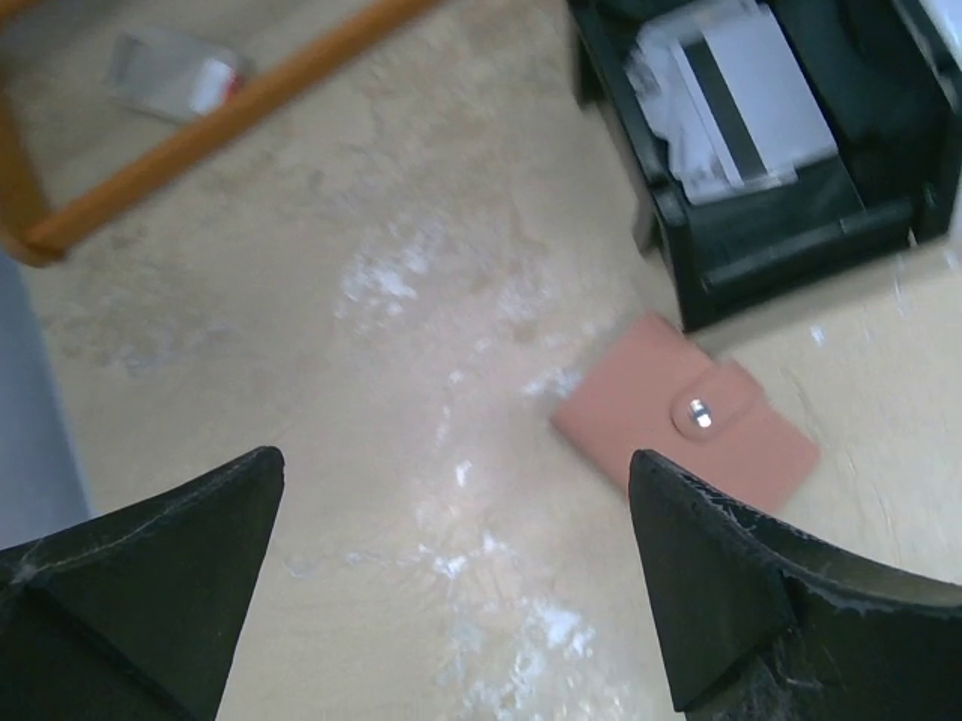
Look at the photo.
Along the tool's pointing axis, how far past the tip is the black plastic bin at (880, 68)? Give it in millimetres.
175 millimeters
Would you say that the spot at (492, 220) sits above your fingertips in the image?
Yes
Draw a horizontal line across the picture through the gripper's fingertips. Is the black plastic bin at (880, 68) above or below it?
Above
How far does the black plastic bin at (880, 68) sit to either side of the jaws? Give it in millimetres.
Right: 175 millimeters
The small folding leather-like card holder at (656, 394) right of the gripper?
Yes
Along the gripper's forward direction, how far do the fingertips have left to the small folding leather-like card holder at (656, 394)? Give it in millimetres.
96 millimeters
